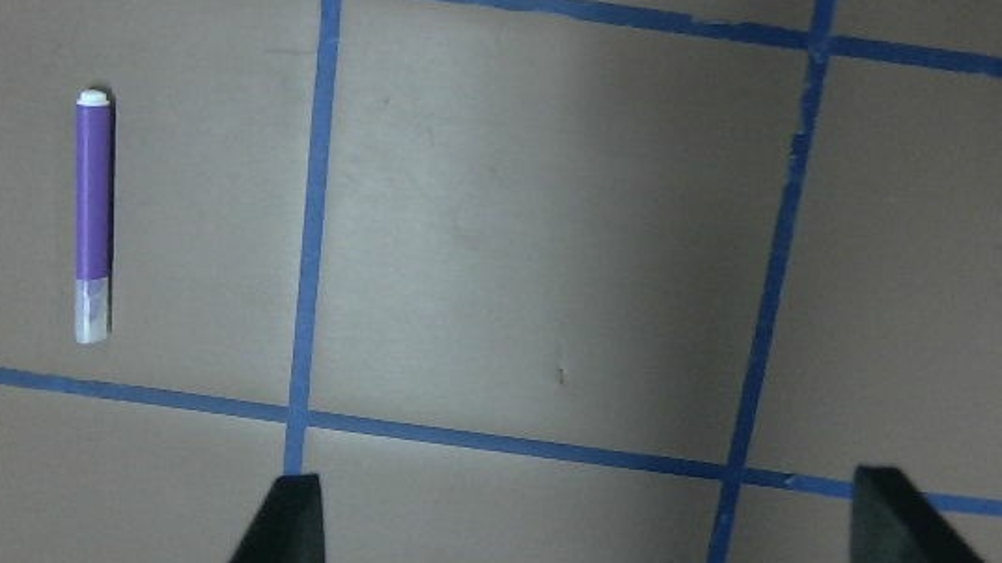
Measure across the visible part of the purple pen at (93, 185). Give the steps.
Real span ≈ 13.4 cm
Endpoints: (93, 90), (93, 342)
Span in pixels = 342 - 90 = 252 px
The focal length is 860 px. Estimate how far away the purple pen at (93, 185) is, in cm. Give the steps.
Distance from the camera = focal length · real span / span in pixels = 860 · 13.4 / 252 = 45.7 cm
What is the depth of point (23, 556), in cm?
48.7
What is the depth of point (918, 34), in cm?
40.8
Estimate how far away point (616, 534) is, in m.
0.476
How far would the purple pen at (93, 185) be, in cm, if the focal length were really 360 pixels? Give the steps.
Distance from the camera = focal length · real span / span in pixels = 360 · 13.4 / 252 = 19.1 cm
